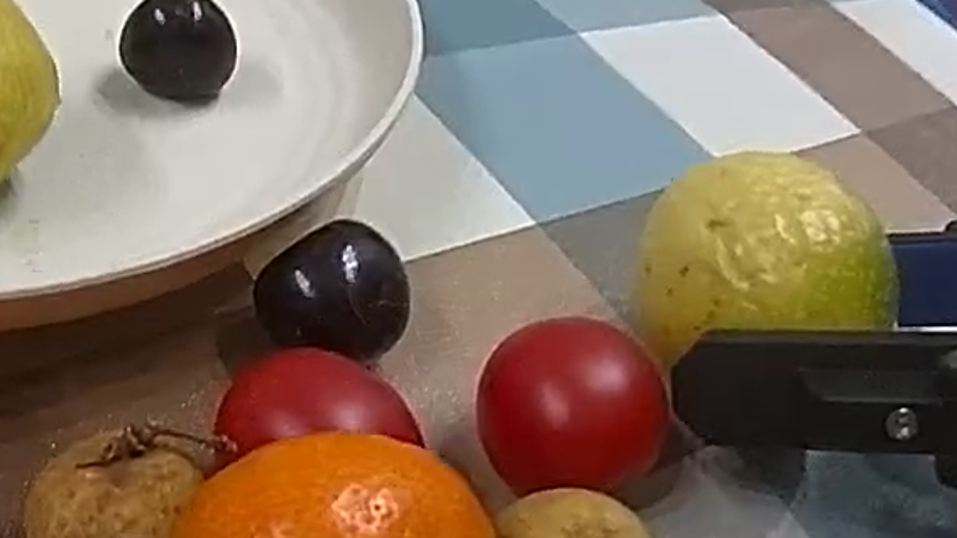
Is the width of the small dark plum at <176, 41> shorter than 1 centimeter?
No

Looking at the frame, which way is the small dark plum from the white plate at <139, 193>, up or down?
Up

